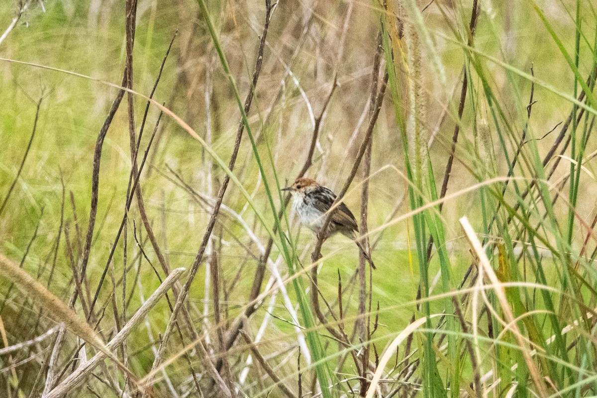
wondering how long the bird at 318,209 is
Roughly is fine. The estimated length of the bird at 318,209 is 12 centimeters.
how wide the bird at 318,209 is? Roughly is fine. Side to side, the width of the bird at 318,209 is about 4 centimeters.
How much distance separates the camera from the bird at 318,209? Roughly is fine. From the lens, the bird at 318,209 is about 93 centimeters away.
